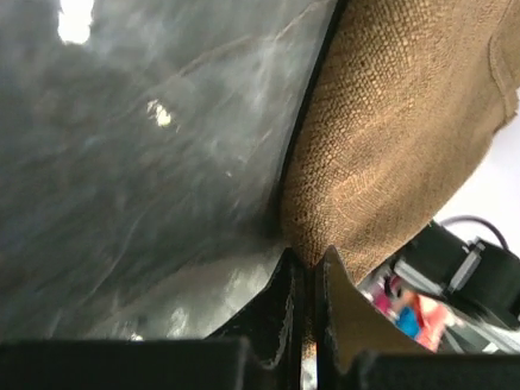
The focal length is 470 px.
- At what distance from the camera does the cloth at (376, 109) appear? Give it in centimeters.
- Around 11.2 centimetres.
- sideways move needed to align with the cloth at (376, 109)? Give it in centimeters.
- 1.6 centimetres right.
